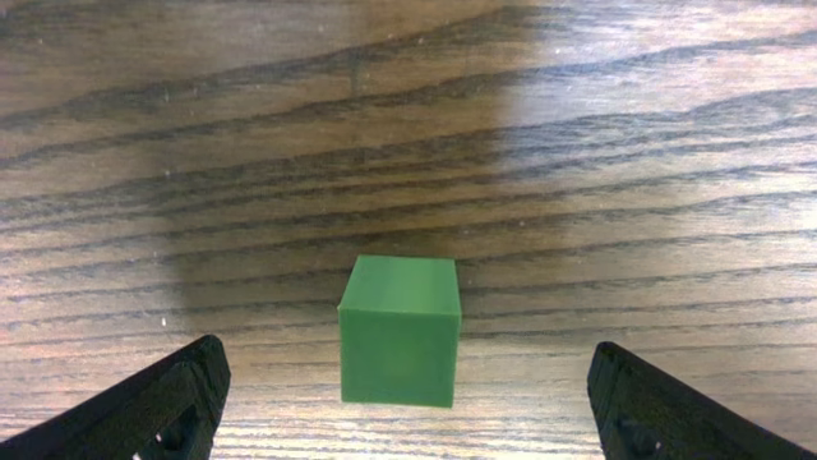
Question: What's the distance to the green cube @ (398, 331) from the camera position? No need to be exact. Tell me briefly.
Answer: In camera coordinates, the green cube @ (398, 331) has a depth of 3 in.

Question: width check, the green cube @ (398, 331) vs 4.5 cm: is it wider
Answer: nope

